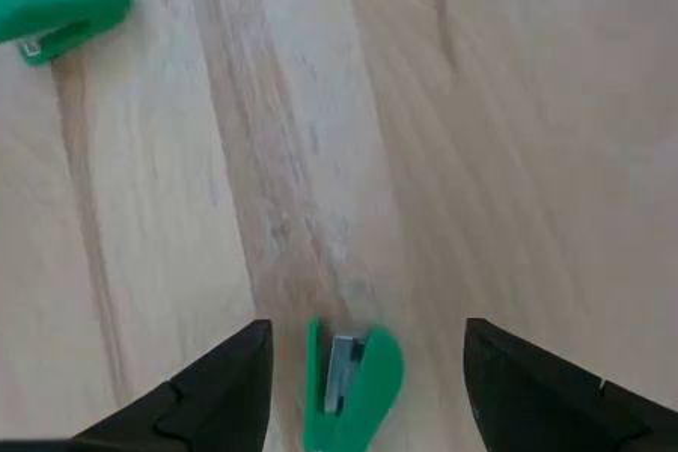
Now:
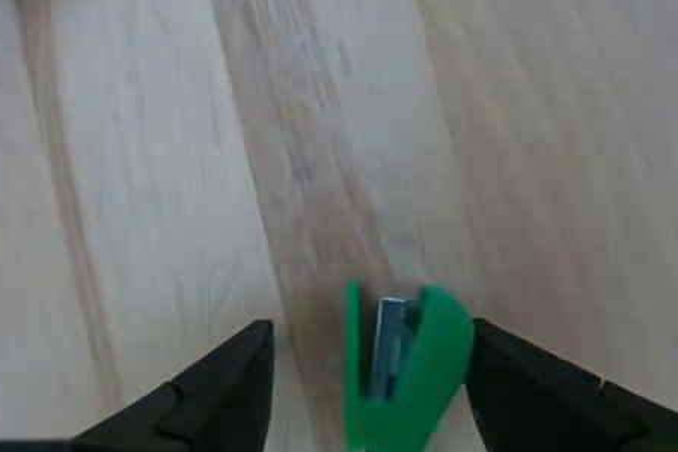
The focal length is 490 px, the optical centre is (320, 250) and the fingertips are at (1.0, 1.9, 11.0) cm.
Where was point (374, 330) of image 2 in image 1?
[329, 360]
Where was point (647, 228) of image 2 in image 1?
[552, 281]
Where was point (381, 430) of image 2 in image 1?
[333, 438]
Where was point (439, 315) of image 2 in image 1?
[377, 350]
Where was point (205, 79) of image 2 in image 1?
[205, 155]
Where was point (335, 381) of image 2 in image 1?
[299, 399]
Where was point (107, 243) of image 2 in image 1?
[124, 283]
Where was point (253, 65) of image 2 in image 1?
[243, 146]
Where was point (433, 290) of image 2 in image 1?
[375, 330]
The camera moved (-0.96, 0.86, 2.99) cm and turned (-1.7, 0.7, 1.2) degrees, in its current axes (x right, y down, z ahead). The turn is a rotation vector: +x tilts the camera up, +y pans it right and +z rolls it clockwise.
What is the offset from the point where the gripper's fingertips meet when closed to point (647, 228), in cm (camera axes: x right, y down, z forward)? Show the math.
Match in image 1: (552, 281)
Lens distortion: small
Without the rotation = (552, 281) rotated by (1.7, -0.7, -1.2) degrees = (545, 262)
Parallax in x = 545 - 647 = -102 px
Pixels from centre = 545 - 320 = 225 px
Depth = (focal length × move right - pixels from centre × move ahead) / parallax = (490 × (-0.96) - 225 × 2.99) / (-102) = (-470.4 - 672.75) / (-102) = -1143.15 / (-102) = 11.2 cm
Right of the camera = (x - centre x) × depth / focal length = (647 - 320) × 11.2 / 490 = 7.5 cm
Down from the camera = (y - centre y) × depth / focal length = (228 - 250) × 11.2 / 490 = -0.5 cm
Offset = (right, down, depth) - fingertips = (7.5, -0.5, 11.2) - (1.0, 1.9, 11.0) = (6.5, -2.4, 0.2) cm
Between the fingers? no
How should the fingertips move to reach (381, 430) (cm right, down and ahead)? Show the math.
Match in image 1: (333, 438)
Lens distortion: small
Without the rotation = (333, 438) rotated by (1.7, -0.7, -1.2) degrees = (331, 421)
Parallax in x = 331 - 381 = -50 px
Pixels from centre = 331 - 320 = 11 px
Depth = (focal length × move right - pixels from centre × move ahead) / parallax = (490 × (-0.96) - 11 × 2.99) / (-50) = (-470.4 - 32.89) / (-50) = -503.29 / (-50) = 10.1 cm
Right of the camera = (x - centre x) × depth / focal length = (381 - 320) × 10.1 / 490 = 1.3 cm
Down from the camera = (y - centre y) × depth / focal length = (430 - 250) × 10.1 / 490 = 3.7 cm
Offset = (right, down, depth) - fingertips = (1.3, 3.7, 10.1) - (1.0, 1.9, 11.0) = (0.3, 1.8, -0.9) cm
Between the fingers? maybe
